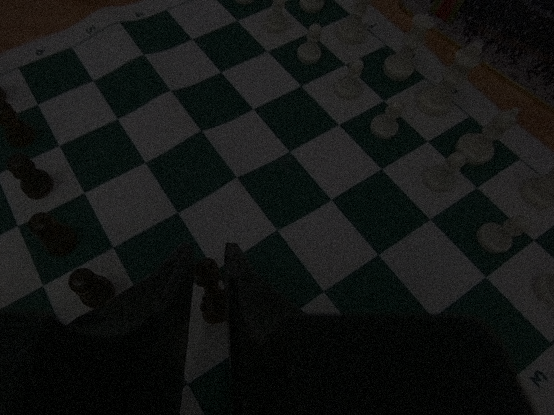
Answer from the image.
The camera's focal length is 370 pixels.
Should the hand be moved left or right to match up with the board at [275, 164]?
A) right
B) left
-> A)
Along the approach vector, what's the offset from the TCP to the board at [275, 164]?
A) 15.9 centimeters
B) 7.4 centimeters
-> B)
